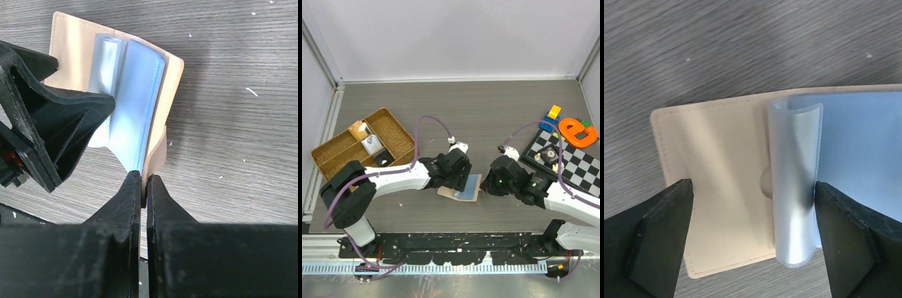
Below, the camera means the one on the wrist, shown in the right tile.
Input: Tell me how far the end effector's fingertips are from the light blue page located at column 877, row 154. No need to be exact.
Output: about 67 mm
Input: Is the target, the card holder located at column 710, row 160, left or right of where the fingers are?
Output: left
